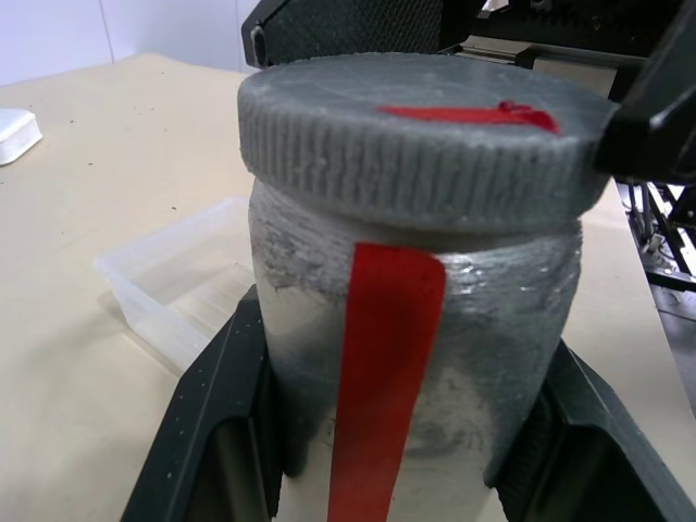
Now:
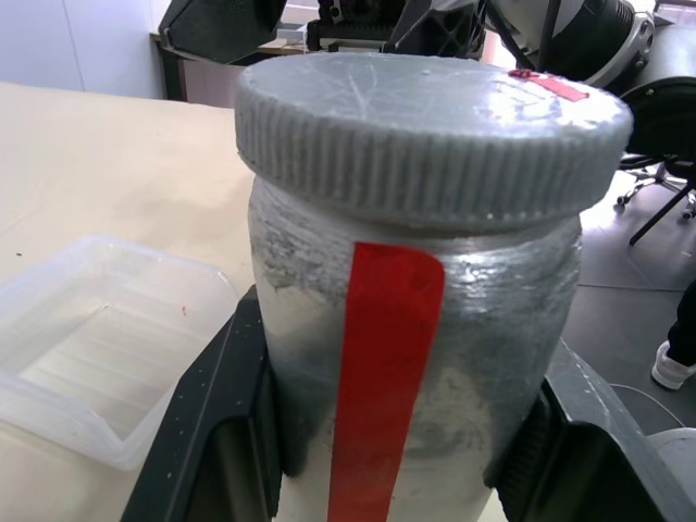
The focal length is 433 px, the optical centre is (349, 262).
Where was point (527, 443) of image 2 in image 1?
on the gripper
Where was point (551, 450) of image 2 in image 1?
on the gripper
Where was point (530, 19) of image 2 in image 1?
out of view
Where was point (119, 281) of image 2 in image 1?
hidden
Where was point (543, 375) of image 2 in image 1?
on the gripper
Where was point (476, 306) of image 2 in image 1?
moved
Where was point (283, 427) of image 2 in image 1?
on the gripper
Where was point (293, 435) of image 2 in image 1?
on the gripper
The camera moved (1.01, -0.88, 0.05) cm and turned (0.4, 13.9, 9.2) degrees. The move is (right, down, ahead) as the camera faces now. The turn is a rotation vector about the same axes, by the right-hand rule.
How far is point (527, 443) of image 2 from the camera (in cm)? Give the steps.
Same point in image 1: it moves with the camera, so can't triangulate
Depth by eye ≈ 6.4 cm
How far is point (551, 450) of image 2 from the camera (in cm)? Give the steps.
Same point in image 1: it moves with the camera, so can't triangulate
Depth by eye ≈ 6.0 cm
